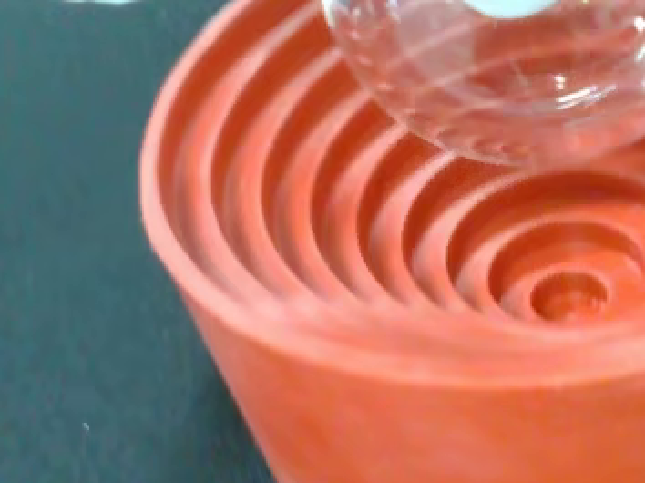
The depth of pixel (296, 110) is 15 centimeters.
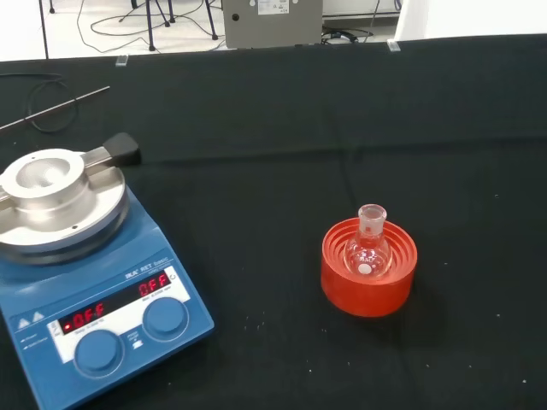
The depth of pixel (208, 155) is 73 centimeters.
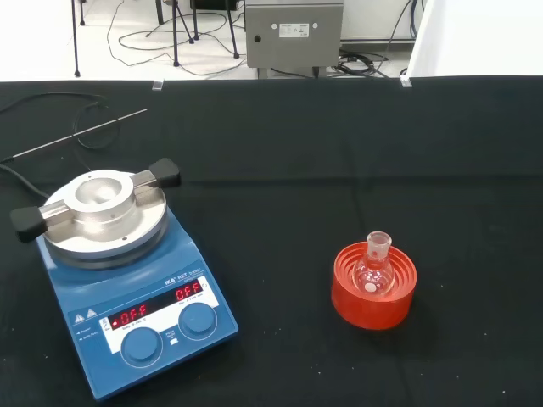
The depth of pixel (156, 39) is 303 centimeters.
